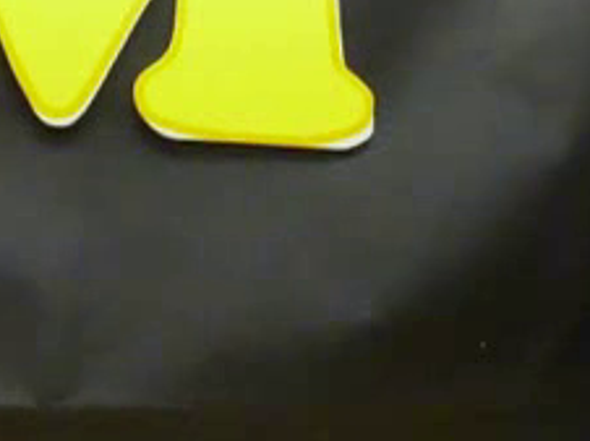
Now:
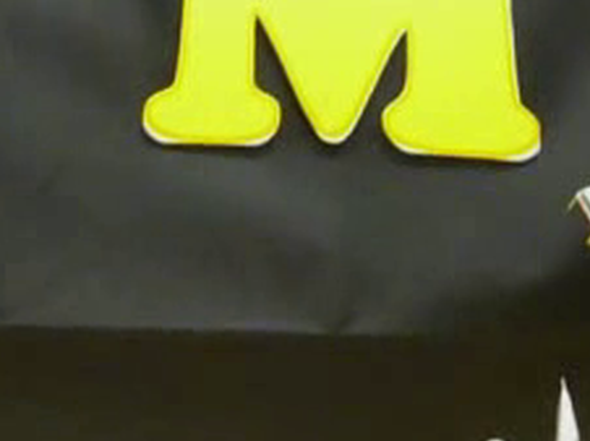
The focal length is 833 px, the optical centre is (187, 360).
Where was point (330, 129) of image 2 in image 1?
[55, 106]
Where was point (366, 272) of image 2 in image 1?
[99, 311]
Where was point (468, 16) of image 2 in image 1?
out of view
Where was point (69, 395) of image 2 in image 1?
out of view
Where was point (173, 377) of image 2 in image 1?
out of view
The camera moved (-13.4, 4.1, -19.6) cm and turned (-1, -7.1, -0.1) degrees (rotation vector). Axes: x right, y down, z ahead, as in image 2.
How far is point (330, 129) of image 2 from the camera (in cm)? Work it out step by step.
Same point in image 1: (55, 106)
Lens distortion: too large to triangulate
Depth ≈ 63.9 cm
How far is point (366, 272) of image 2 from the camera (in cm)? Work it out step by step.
Same point in image 1: (99, 311)
Lens distortion: too large to triangulate
Depth ≈ 64.8 cm
